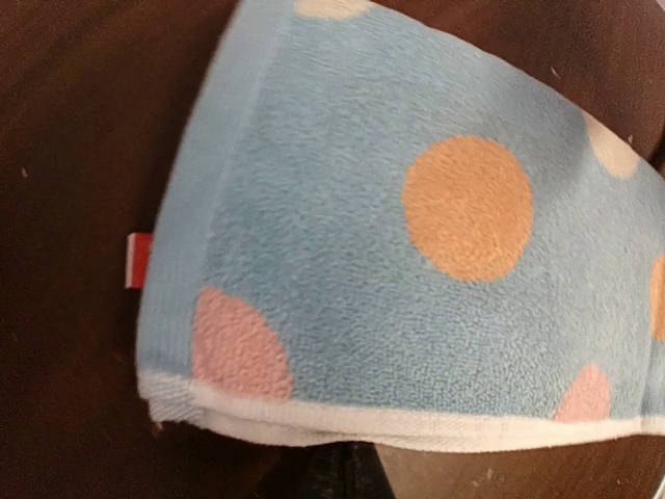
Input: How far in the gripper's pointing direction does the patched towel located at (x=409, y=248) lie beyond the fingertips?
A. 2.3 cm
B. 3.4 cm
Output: B
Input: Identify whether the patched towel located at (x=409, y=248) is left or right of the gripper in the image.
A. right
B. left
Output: A
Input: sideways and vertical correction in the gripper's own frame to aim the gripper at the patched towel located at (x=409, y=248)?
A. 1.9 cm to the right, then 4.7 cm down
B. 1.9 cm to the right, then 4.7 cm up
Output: B
